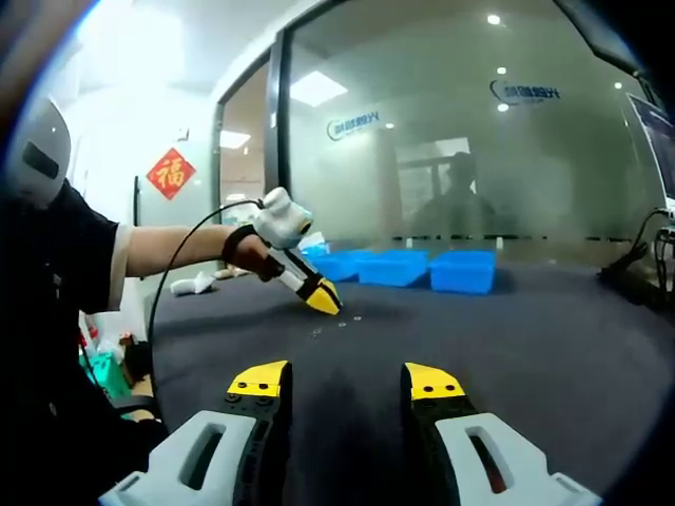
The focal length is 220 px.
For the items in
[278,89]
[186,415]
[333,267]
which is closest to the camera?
[186,415]

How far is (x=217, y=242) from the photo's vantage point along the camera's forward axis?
0.293 m

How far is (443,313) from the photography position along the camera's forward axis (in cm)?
27.9

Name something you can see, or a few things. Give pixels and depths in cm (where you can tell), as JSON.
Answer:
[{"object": "glass wall", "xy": [454, 148]}, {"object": "blue bins", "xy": [422, 269], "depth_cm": 47.7}]

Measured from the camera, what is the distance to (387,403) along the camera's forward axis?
0.133 metres

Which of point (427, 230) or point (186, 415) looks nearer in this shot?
point (186, 415)

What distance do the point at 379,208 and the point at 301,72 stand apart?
891 mm

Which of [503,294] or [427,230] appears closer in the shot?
[503,294]

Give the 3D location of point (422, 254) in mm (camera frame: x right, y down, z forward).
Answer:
(180, -13, 521)

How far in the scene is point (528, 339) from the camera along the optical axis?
164 mm

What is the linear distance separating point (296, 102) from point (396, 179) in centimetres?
69.8

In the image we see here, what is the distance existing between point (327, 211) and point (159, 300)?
69.5cm

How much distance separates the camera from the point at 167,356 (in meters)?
0.184

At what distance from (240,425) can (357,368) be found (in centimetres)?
14.6

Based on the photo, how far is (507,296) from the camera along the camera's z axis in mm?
291

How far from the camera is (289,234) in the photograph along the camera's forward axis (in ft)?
1.006

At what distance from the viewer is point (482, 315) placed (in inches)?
9.75

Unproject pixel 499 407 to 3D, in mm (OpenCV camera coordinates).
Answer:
(102, 100, 100)
